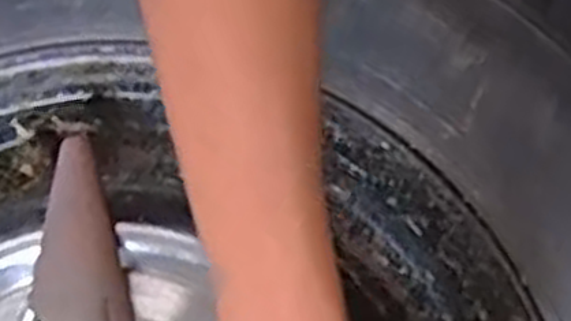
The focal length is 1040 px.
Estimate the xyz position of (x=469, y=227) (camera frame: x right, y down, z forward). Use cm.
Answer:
(9.0, 3.3, 51.0)

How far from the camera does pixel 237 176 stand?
0.424 metres

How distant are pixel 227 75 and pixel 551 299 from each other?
192 millimetres

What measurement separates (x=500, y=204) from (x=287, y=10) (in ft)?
0.516

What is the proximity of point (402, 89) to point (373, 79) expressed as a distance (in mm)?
15

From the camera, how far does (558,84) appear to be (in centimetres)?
49.6

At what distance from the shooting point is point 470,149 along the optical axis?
506 mm

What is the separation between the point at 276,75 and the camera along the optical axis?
16.36 inches

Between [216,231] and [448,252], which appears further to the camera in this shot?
[448,252]

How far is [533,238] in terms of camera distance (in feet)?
1.615

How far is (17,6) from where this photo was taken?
53.1 cm

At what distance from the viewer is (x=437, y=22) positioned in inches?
20.23

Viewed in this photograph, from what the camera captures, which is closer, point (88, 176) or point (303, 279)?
point (303, 279)

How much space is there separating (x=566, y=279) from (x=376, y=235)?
0.105 meters

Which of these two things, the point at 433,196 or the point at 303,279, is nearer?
the point at 303,279

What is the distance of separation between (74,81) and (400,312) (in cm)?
21.0

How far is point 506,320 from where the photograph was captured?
497 millimetres

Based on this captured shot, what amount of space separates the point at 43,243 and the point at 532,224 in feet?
0.781

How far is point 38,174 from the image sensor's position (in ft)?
1.869

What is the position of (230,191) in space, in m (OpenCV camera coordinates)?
(-0.023, 0.013, 0.426)

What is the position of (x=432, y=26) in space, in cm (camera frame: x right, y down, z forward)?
(7.3, -6.6, 51.4)
